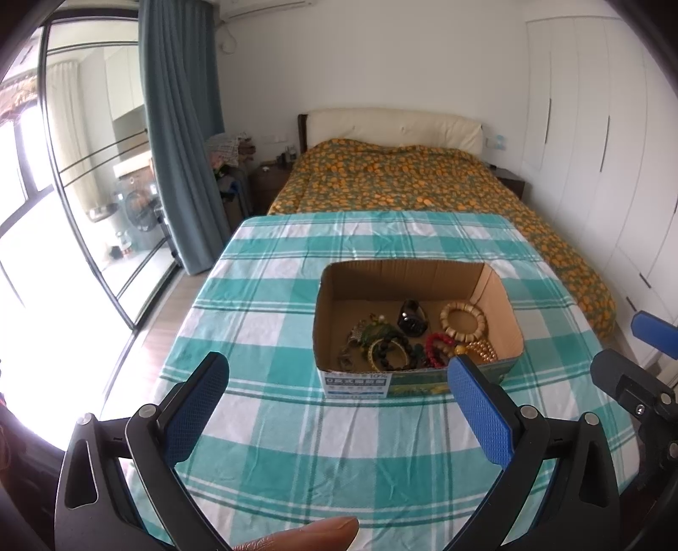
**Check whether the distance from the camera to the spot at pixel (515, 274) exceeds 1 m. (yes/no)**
no

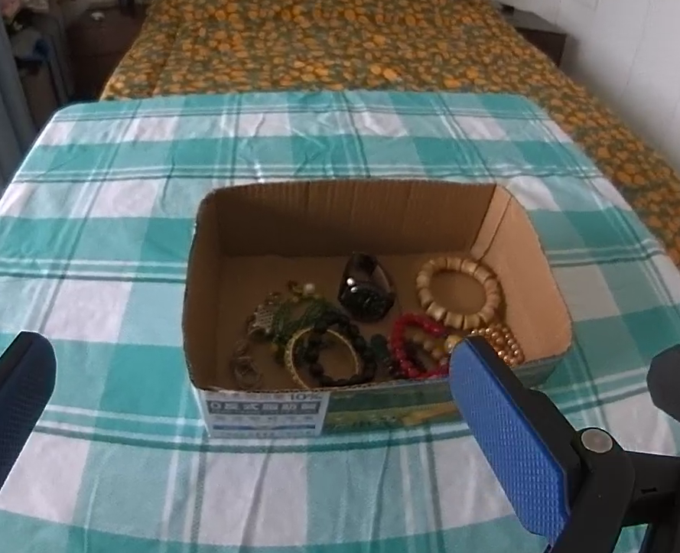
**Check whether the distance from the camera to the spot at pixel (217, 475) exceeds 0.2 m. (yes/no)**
yes

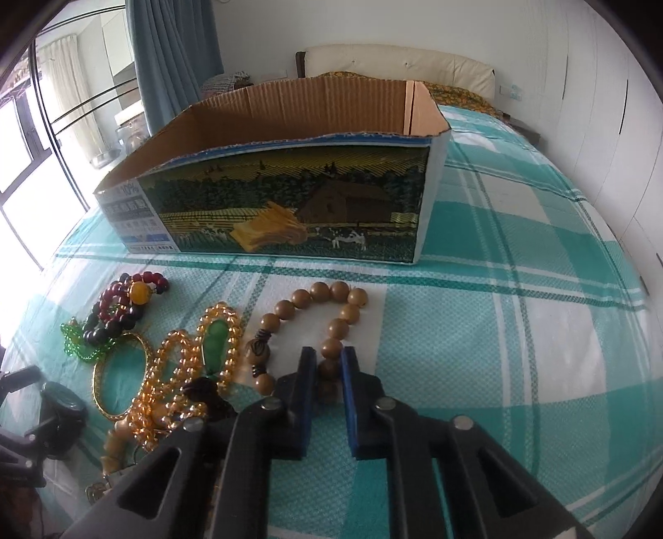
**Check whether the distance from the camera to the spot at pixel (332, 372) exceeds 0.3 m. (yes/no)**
no

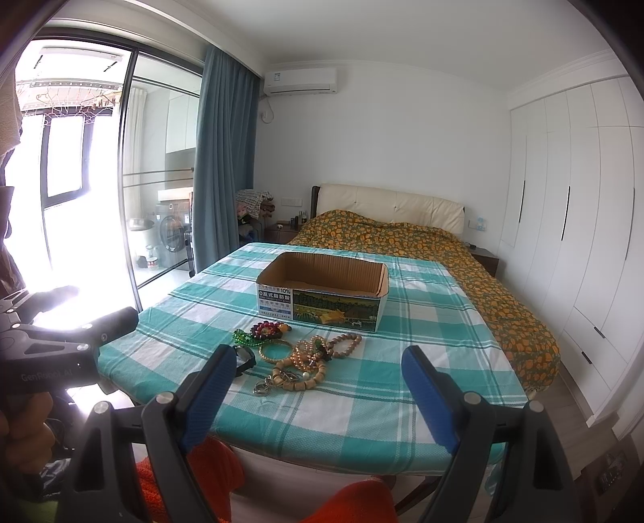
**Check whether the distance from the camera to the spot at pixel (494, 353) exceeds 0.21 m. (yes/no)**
yes

